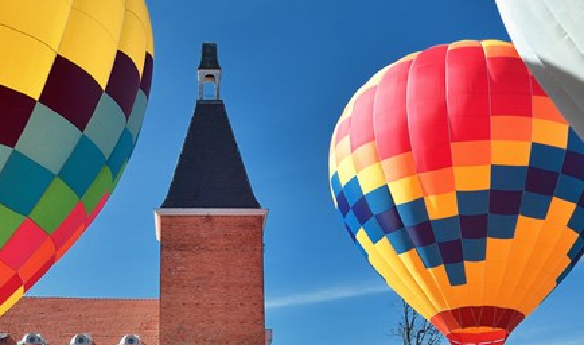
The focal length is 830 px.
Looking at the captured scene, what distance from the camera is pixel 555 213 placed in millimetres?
16797

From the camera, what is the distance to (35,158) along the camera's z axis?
995cm

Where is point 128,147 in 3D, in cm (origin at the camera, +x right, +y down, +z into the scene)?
(-242, -37, 1218)

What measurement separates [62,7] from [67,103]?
1.15 meters

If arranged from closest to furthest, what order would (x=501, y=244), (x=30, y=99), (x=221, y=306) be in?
1. (x=30, y=99)
2. (x=501, y=244)
3. (x=221, y=306)

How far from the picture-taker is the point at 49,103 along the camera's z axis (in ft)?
32.6

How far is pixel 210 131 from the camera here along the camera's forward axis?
1573 inches

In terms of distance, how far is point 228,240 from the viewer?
121 feet

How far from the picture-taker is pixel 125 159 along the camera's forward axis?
12.3 meters

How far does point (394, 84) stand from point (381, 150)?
1.44 m

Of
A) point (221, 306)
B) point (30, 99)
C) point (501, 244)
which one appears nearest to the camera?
point (30, 99)

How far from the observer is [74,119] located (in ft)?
34.0

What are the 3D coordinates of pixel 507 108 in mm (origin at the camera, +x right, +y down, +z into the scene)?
(4077, -1192, 16664)

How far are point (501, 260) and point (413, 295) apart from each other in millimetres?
2058

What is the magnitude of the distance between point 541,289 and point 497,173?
2600 millimetres

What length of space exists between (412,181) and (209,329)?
20.3 metres

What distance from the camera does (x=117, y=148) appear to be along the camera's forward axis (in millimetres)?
11707

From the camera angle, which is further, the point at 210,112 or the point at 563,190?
the point at 210,112

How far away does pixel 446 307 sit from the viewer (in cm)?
1691

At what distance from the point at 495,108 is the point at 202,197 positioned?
22592 mm

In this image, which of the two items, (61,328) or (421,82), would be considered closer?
(421,82)

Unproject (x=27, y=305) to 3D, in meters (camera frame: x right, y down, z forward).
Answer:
(-12.73, 6.36, 38.71)

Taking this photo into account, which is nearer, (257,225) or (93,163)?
(93,163)
